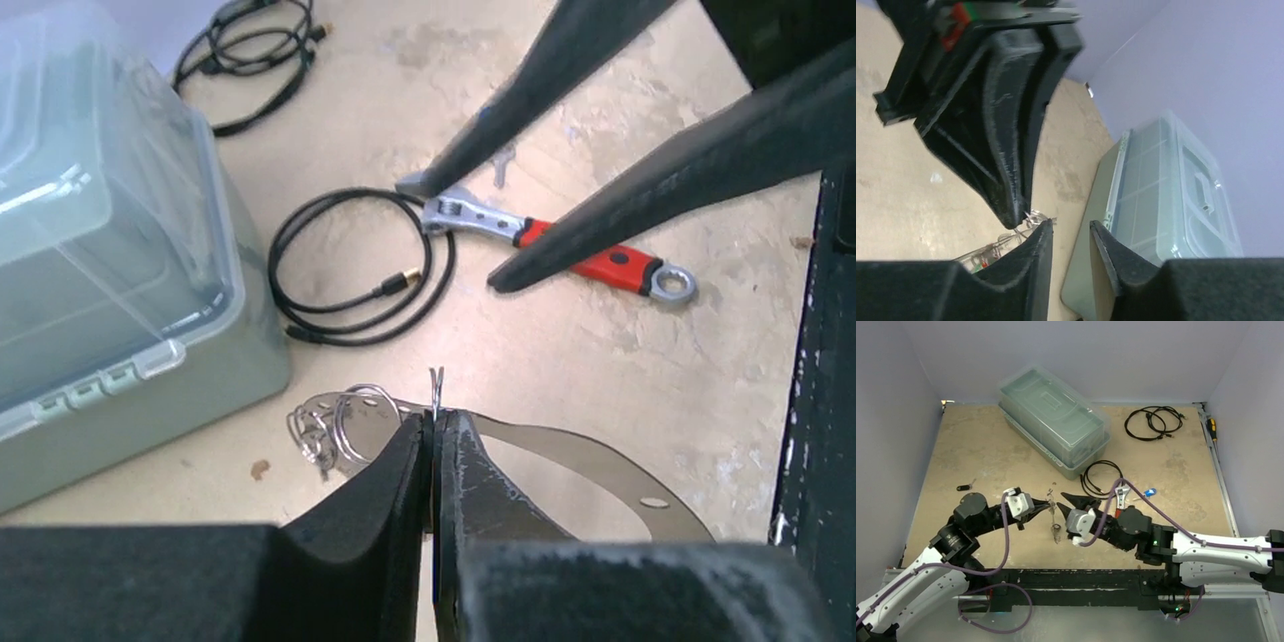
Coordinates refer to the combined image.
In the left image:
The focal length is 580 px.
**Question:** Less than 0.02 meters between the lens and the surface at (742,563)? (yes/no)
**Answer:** No

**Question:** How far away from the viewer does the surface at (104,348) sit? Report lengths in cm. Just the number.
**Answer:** 32.7

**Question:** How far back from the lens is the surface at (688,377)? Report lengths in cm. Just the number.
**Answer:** 36.6

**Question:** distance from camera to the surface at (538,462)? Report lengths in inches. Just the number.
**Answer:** 14.2

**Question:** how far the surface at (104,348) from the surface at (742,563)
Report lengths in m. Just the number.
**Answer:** 0.352

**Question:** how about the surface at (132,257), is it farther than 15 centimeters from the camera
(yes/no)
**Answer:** Yes

